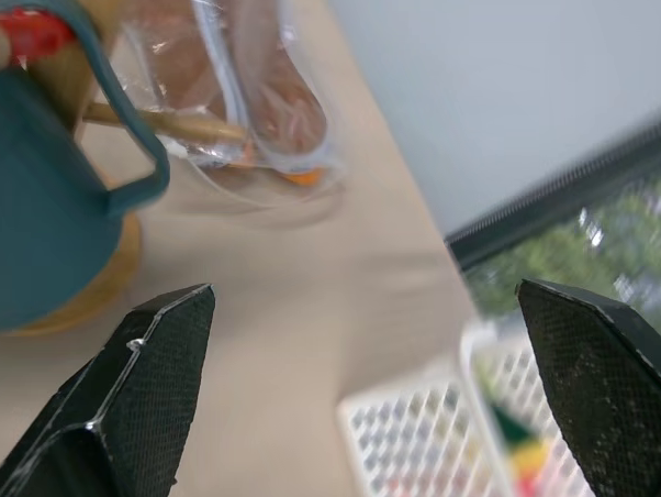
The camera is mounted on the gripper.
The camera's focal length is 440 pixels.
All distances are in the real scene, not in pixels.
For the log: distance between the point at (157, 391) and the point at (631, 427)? 7.4cm
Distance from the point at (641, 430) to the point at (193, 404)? 7.7cm
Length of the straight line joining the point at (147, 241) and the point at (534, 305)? 24.5cm
